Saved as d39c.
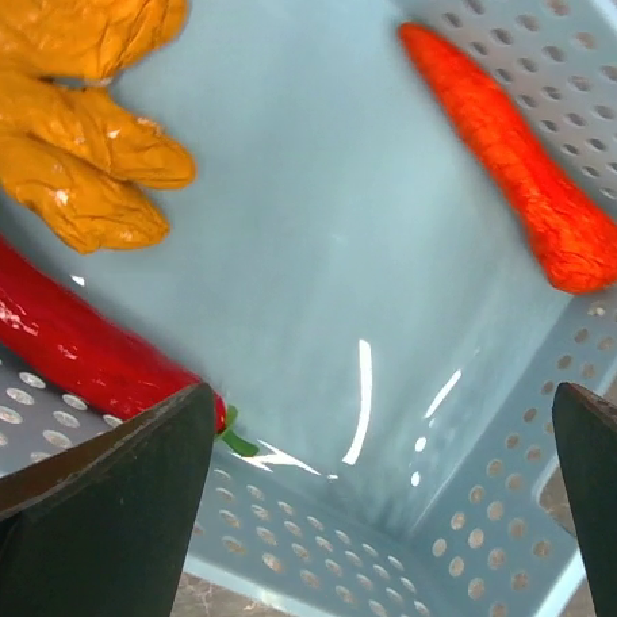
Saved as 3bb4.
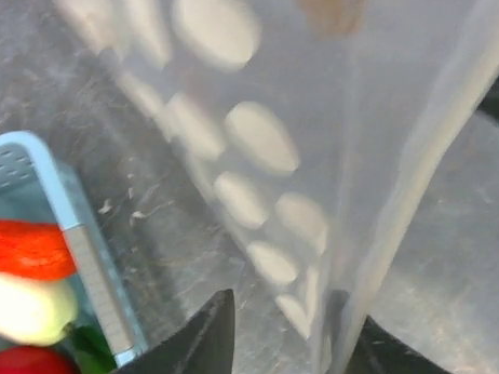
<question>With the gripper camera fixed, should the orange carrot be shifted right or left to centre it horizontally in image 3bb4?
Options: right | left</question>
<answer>right</answer>
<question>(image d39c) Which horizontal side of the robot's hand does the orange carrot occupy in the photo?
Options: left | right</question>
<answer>right</answer>
